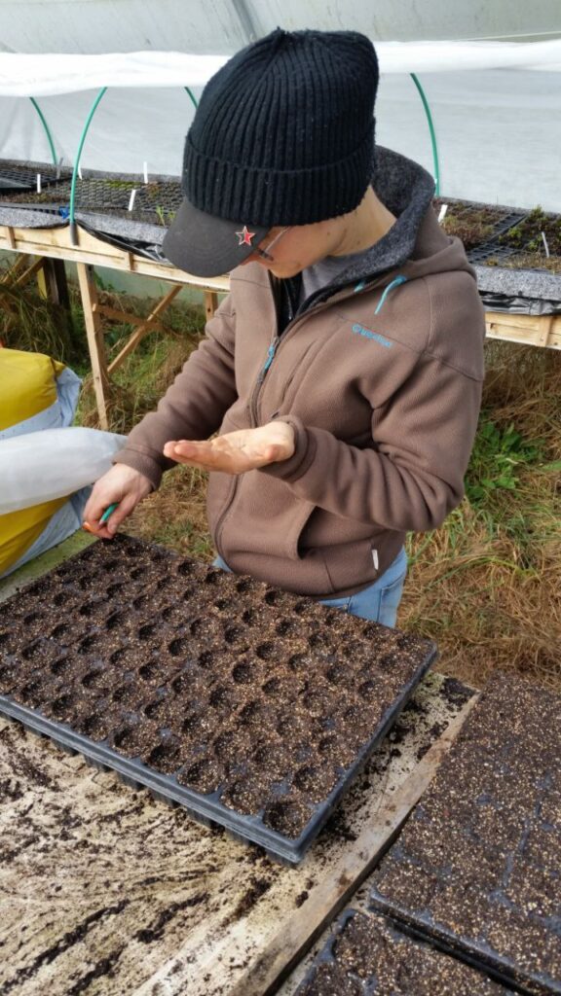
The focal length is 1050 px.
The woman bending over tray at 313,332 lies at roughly 1.5 metres from the camera.
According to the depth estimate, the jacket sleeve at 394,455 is 1.4 metres from the camera.
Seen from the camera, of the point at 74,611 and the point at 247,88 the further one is the point at 74,611.
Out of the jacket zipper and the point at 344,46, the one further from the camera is the jacket zipper.
